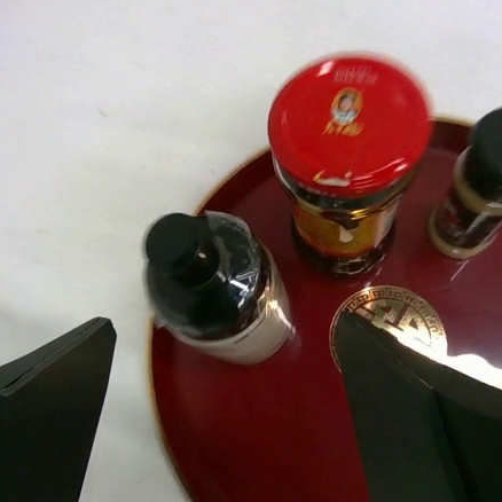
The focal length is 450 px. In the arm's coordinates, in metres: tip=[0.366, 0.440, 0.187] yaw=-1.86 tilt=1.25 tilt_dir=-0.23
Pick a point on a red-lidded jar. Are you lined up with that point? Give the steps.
Red-lidded jar: at (351, 116)
Where the gripper would land if lowered straight down: (281, 381)
Gap right in the image ≈ 0.050 m
Gap up in the image ≈ 0.085 m
Image right, in the arm's axes = (cos(yaw), sin(yaw)) = (cos(-1.86), sin(-1.86)) = (-0.285, -0.958)
Image up, in the arm's axes = (-sin(yaw), cos(yaw)) = (0.958, -0.285)
Move = gap right × image right + gap up × image up = 0.050 × (-0.285, -0.958) + 0.085 × (0.958, -0.285) = (0.067, -0.072) m
Target = tip + move = (0.366, 0.440) + (0.067, -0.072) = (0.433, 0.368) m
Length of the move = √(0.067² + (-0.072)²) = 0.098 m
Lined up (within 0.02 m)? 0.098 ≥ 0.02, so no
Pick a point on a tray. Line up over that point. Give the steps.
Tray: at (248, 447)
Where the gripper would land if lowered straight down: (281, 381)
Gap right in the image ≈ -0.023 m
Gap up in the image ≈ -0.040 m
Image right, in the arm's axes = (cos(yaw), sin(yaw)) = (cos(-1.86), sin(-1.86)) = (-0.285, -0.958)
Image up, in the arm's axes = (-sin(yaw), cos(yaw)) = (0.958, -0.285)
Move = gap right × image right + gap up × image up = -0.023 × (-0.285, -0.958) + (-0.040) × (0.958, -0.285) = (-0.032, 0.033) m
Target = tip + move = (0.366, 0.440) + (-0.032, 0.033) = (0.334, 0.473) m
Length of the move = √((-0.032)² + 0.033²) = 0.046 m
Already lined up (within 0.02 m)? 0.046 ≥ 0.02, so no
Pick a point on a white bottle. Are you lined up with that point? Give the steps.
White bottle: at (216, 288)
Where the gripper would land if lowered straight down: (281, 381)
Gap right in the image ≈ -0.012 m
Gap up in the image ≈ 0.024 m
Image right, in the arm's axes = (cos(yaw), sin(yaw)) = (cos(-1.86), sin(-1.86)) = (-0.285, -0.958)
Image up, in the arm's axes = (-sin(yaw), cos(yaw)) = (0.958, -0.285)
Move = gap right × image right + gap up × image up = -0.012 × (-0.285, -0.958) + 0.024 × (0.958, -0.285) = (0.026, 0.005) m
Target = tip + move = (0.366, 0.440) + (0.026, 0.005) = (0.392, 0.445) m
Length of the move = √(0.026² + 0.005²) = 0.026 m
Lined up (within 0.02 m)? 0.026 ≥ 0.02, so no
